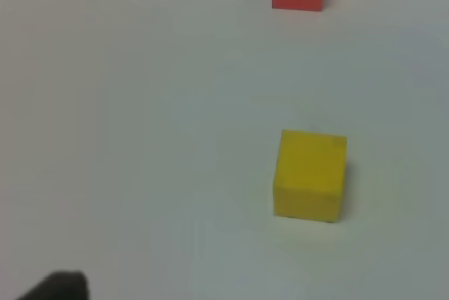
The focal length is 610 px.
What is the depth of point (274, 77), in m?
0.46
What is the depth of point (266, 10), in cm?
49.6
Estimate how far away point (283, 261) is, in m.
0.37
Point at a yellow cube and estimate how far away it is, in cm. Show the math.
Pixel: (309, 177)
Opposite edges: (303, 219), (315, 133)
Size in the image = sqrt((315 - 303)**2 + (219 - 133)**2) = 87 px
Actual size ~ 5.3 cm
Depth = focal length * actual size / size in the image = 610 * 5.3 / 87 = 37.2 cm
